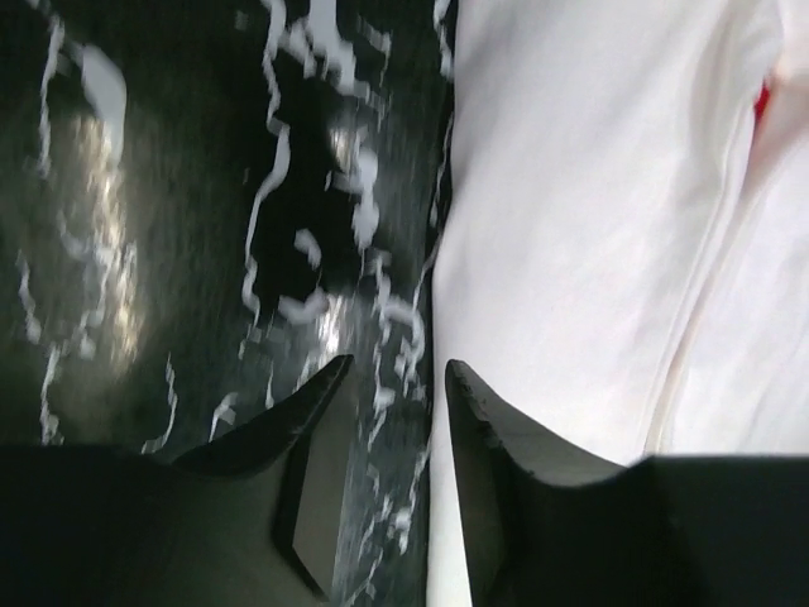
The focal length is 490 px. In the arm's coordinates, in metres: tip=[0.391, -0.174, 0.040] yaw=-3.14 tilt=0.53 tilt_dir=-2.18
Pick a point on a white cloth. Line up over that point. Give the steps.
White cloth: at (602, 138)
Going straight down, the gripper lands at: (373, 328)
Error right in the image ≈ 0.078 m
Error up in the image ≈ 0.063 m
Image right, in the arm's axes = (cos(yaw), sin(yaw)) = (cos(-3.14), sin(-3.14)) = (-1.000, -0.002)
Image up, in the arm's axes = (-sin(yaw), cos(yaw)) = (0.002, -1.000)
Move = error right × image right + error up × image up = 0.078 × (-1.000, -0.002) + 0.063 × (0.002, -1.000) = (-0.078, -0.063) m
Target = tip + move = (0.391, -0.174) + (-0.078, -0.063) = (0.313, -0.237) m
Length of the move = √((-0.078)² + (-0.063)²) = 0.100 m
Lined up already (within 0.02 m)? 0.100 ≥ 0.02, so no
